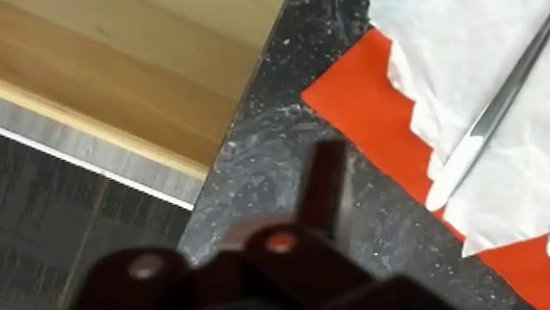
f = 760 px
- If you measured from the camera, would pixel (324,48) or pixel (81,247) be closer?
= pixel (324,48)
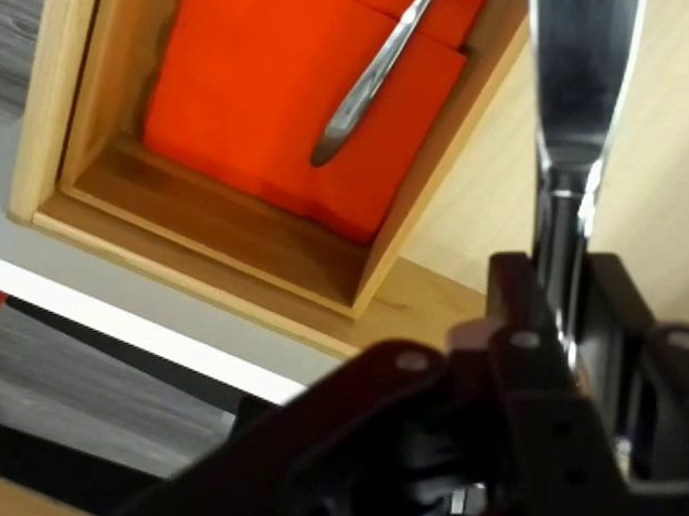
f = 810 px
- If you measured from the camera, would the box seen at (420,185) or pixel (481,387) be closer?
= pixel (481,387)
